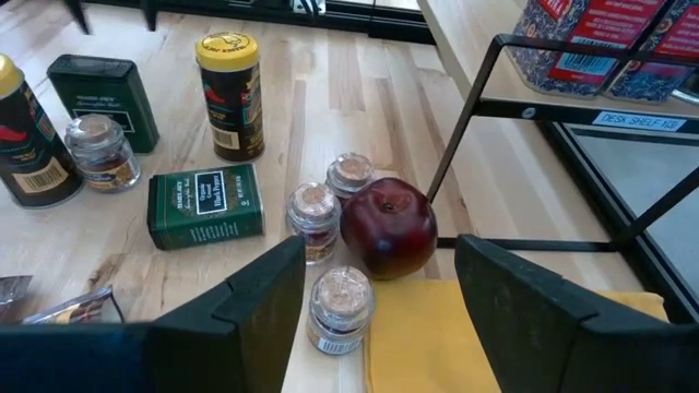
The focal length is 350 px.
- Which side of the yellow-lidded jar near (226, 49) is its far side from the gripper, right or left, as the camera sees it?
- left
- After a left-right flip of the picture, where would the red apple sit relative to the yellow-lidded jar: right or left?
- left
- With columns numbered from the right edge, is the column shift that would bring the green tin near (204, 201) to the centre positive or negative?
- negative
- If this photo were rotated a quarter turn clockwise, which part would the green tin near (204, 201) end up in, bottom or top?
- top
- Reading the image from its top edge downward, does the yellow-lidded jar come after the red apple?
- no
